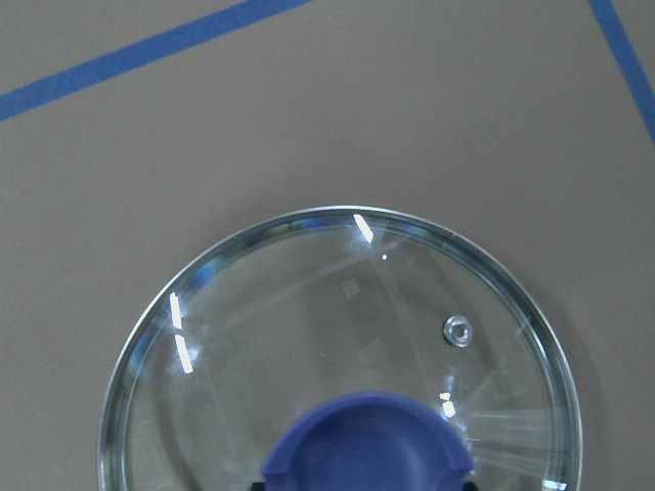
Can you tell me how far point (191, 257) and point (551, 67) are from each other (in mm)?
177

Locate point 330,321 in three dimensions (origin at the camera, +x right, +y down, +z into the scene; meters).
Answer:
(0.001, 0.033, 0.212)

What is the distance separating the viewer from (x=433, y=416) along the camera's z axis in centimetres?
14.2

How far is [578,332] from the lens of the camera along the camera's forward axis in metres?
0.208

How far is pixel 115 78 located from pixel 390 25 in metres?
0.118

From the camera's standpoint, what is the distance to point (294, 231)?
0.681 ft

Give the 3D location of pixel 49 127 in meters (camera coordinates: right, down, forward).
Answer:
(-0.114, -0.049, 0.195)

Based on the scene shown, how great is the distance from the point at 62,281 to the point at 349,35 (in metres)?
0.158

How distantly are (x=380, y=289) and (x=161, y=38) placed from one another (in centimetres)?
14.2

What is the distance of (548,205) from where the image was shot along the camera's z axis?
208 mm

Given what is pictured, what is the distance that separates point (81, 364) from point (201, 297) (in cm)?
5.4

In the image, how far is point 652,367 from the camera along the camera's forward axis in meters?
0.209

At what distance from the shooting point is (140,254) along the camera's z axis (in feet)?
0.644

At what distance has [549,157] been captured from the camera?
0.208 metres

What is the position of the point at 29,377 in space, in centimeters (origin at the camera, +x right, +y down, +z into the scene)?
(-12.1, 5.3, 19.2)

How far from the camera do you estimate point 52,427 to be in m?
0.192

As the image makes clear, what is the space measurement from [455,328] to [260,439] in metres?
0.099

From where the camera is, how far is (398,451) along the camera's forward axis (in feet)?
0.468
